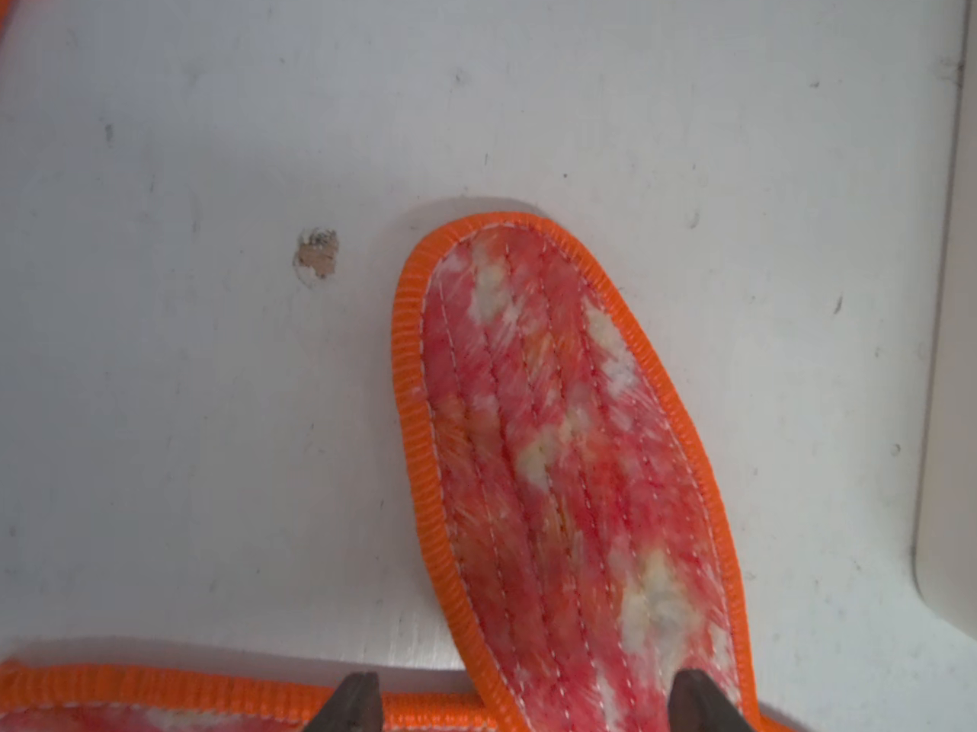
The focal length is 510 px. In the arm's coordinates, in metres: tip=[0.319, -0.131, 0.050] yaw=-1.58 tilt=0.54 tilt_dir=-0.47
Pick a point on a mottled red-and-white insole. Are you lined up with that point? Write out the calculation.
Mottled red-and-white insole: at (571, 517)
Where the gripper would land: (462, 610)
Error right in the image ≈ 0.030 m
Error up in the image ≈ 0.019 m
Image right, in the arm's axes = (cos(yaw), sin(yaw)) = (cos(-1.58), sin(-1.58)) = (-0.009, -1.000)
Image up, in the arm's axes = (-sin(yaw), cos(yaw)) = (1.000, -0.009)
Move = error right × image right + error up × image up = 0.030 × (-0.009, -1.000) + 0.019 × (1.000, -0.009) = (0.019, -0.030) m
New position = tip + move = (0.319, -0.131) + (0.019, -0.030) = (0.338, -0.161) m
Length of the move = √(0.019² + (-0.030)²) = 0.036 m
Lined up (within 0.02 m)? 0.036 ≥ 0.02, so no
